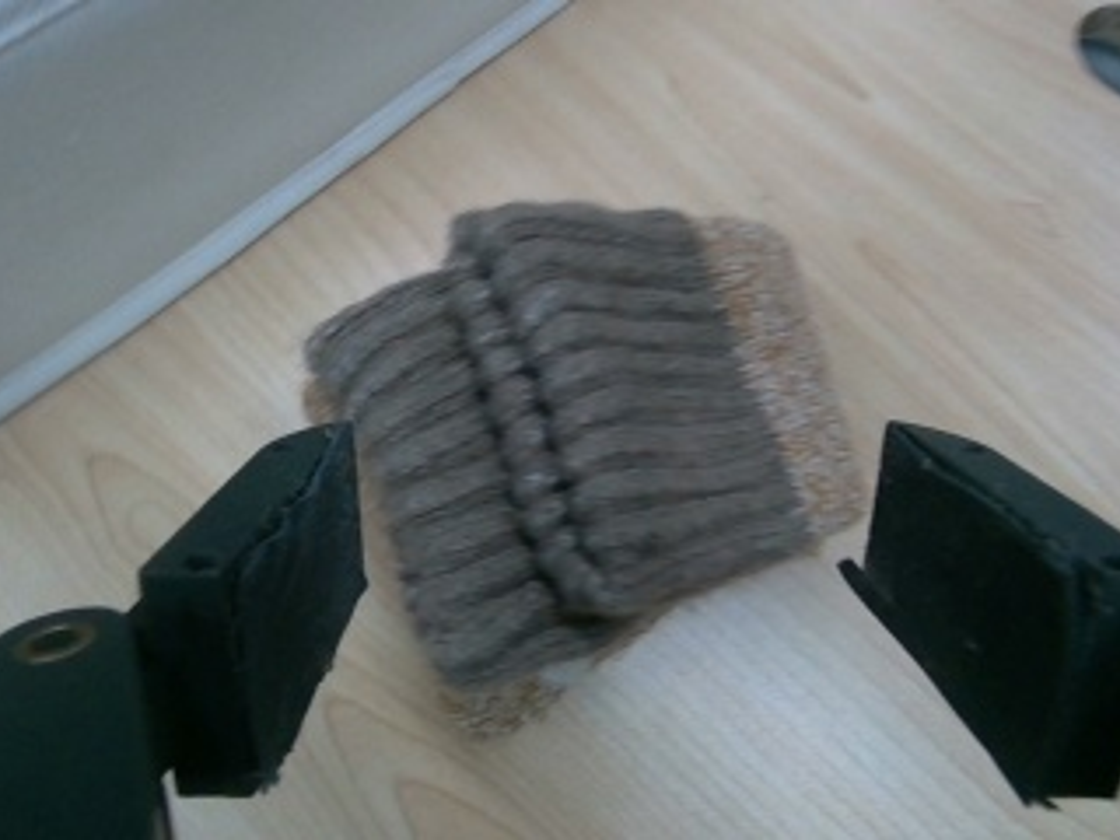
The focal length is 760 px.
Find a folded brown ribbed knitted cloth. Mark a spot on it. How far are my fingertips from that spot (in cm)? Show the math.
Where the fingertips would meet: at (611, 463), depth: about 11.2 cm
Folded brown ribbed knitted cloth: at (579, 439), depth: about 14.0 cm
Forward = object depth - fingertip depth = 14.0 - 11.2 = 2.8 cm
Right of the fingertips: about -0.4 cm
Down from the fingertips: about -0.3 cm
Total distance = sqrt(forward^2 + right^2 + down^2) = sqrt(2.8^2 + (-0.4)^2 + (-0.3)^2) = 2.8 cm
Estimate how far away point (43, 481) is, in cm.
21.3
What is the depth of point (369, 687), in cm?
20.6
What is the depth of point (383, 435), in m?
0.142
